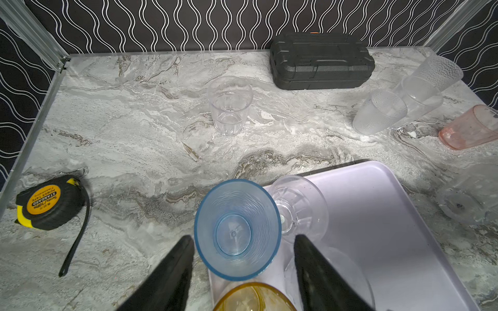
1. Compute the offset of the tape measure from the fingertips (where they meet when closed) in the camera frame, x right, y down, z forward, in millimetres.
(-283, 27, 156)
